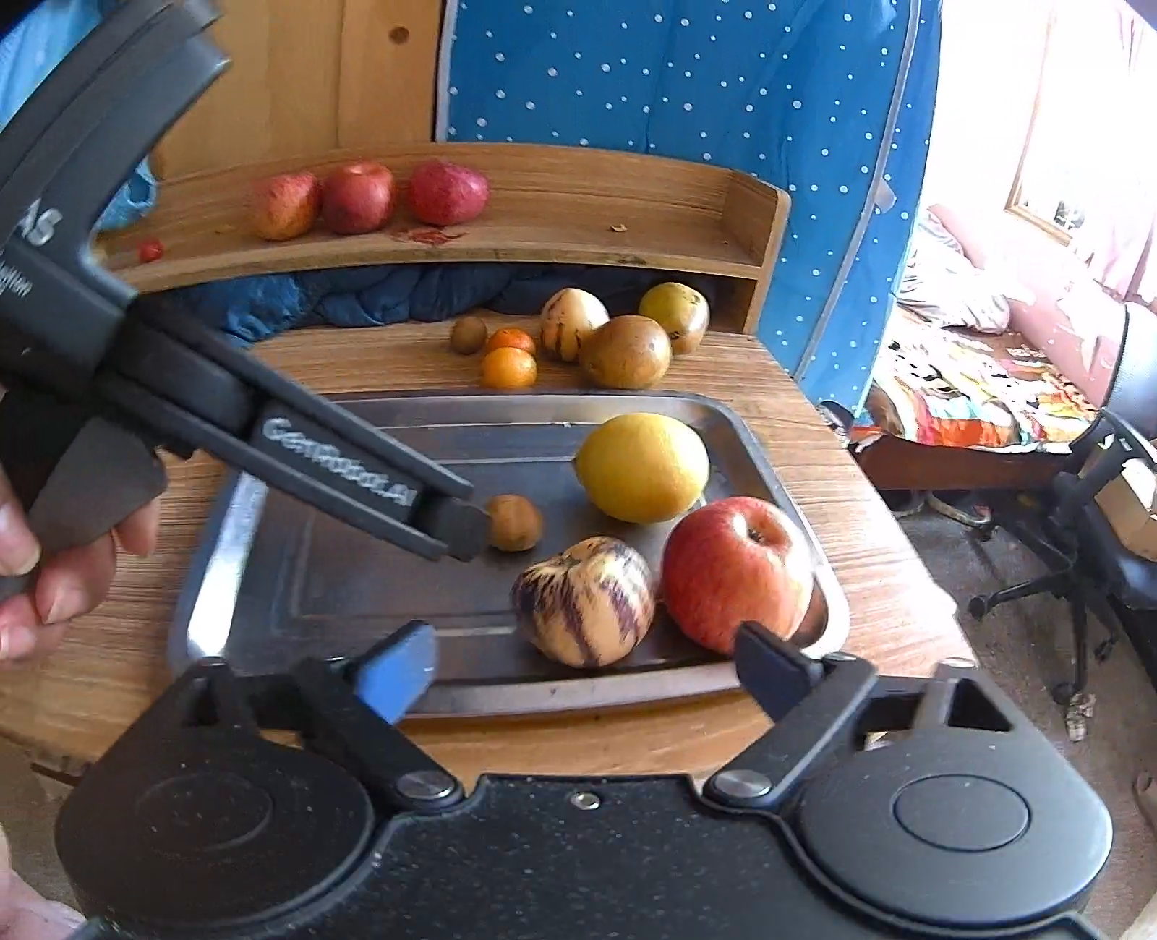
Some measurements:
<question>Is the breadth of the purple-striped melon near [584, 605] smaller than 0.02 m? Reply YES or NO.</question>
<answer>NO</answer>
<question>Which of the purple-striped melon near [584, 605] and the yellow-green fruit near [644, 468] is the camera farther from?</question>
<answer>yellow-green fruit</answer>
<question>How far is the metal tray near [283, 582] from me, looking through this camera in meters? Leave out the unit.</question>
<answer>0.222</answer>
